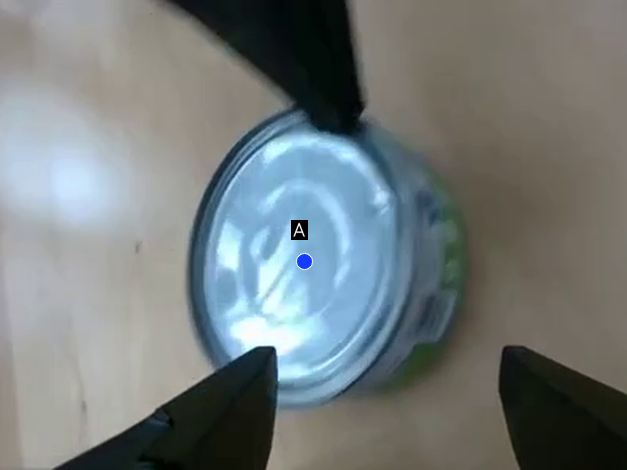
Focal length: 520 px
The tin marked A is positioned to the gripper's left.
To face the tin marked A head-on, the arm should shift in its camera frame up.
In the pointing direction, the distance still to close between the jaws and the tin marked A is 4.1 cm.
